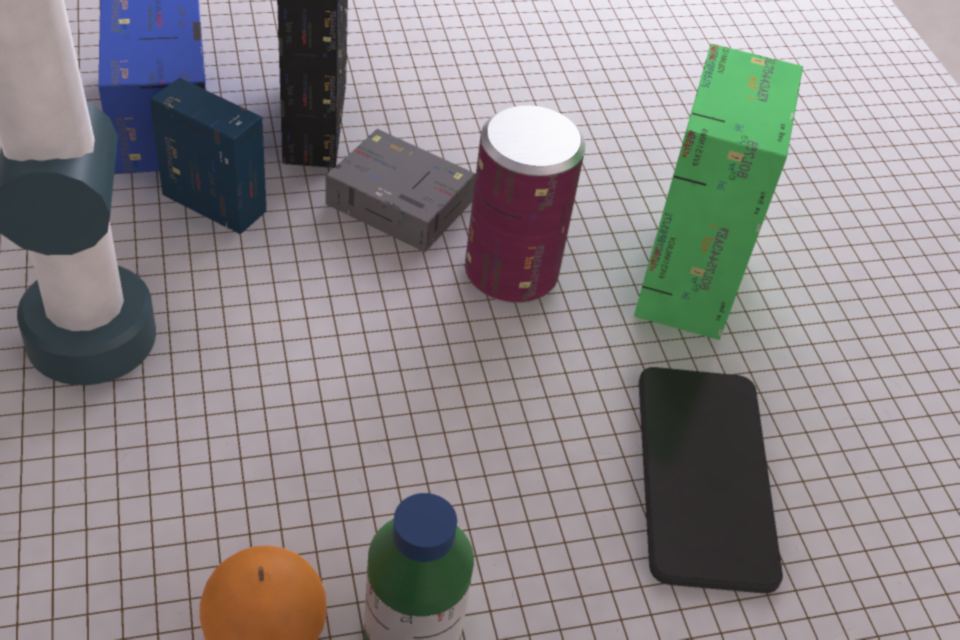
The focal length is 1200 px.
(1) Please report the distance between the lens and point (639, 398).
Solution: about 76.8cm
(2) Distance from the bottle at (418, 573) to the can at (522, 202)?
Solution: about 26.8cm
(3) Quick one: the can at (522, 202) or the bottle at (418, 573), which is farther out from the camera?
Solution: the can
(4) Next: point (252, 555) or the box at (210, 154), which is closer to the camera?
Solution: point (252, 555)
